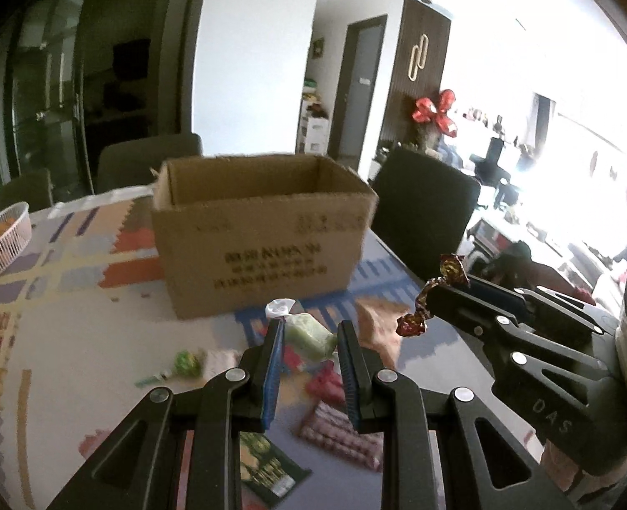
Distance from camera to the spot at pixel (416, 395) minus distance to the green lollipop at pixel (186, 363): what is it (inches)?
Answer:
-5.9
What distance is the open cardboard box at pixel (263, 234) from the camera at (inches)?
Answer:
9.5
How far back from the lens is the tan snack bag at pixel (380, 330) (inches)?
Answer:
10.3
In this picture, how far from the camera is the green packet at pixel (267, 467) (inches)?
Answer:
6.1
